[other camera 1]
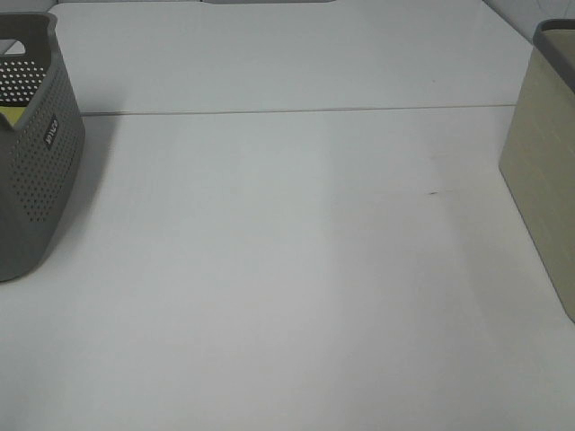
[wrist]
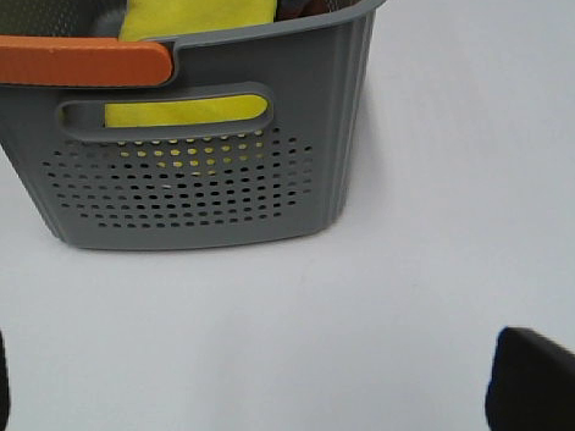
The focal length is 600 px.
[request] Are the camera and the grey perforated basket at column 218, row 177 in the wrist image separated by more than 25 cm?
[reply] Yes.
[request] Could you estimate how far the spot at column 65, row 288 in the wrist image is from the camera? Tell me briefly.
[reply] The depth is 41.8 cm.
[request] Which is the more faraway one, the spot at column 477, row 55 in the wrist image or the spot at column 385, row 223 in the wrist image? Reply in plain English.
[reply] Farther: the spot at column 477, row 55 in the wrist image
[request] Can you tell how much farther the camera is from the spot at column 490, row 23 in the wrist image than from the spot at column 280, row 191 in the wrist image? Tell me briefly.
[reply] 20.5 cm behind.
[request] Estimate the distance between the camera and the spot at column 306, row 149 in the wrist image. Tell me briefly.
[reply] 35.6 cm.
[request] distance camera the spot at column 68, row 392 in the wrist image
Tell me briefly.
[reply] About 37.0 cm.
